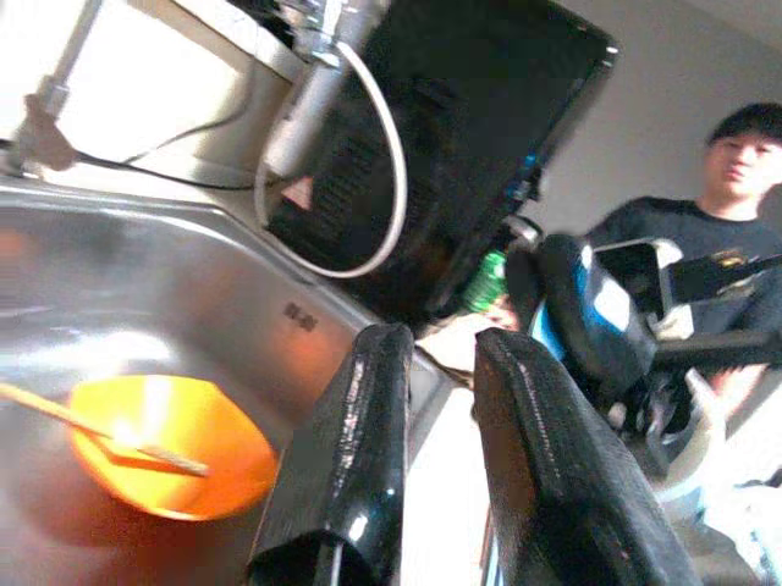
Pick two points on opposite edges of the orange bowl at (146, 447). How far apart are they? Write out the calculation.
True size ≈ 18.2 cm
Edge pixels: (73, 447), (271, 447)
Apparent size = 271 - 73 = 198 px
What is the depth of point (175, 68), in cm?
59.3
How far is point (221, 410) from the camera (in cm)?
54.4
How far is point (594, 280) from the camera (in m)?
0.15
